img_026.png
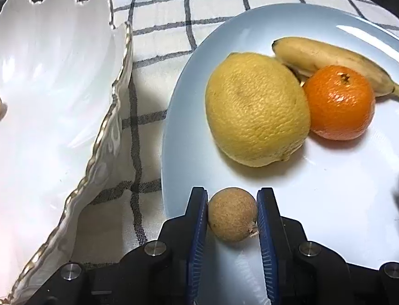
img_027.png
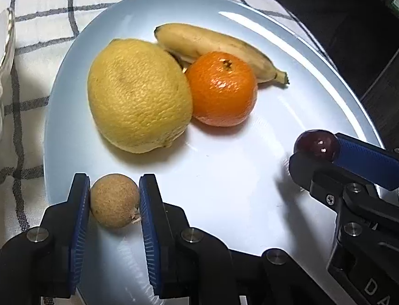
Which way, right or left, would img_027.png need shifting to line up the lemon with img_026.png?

right

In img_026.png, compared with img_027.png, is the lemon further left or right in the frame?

right

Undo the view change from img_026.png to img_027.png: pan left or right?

left

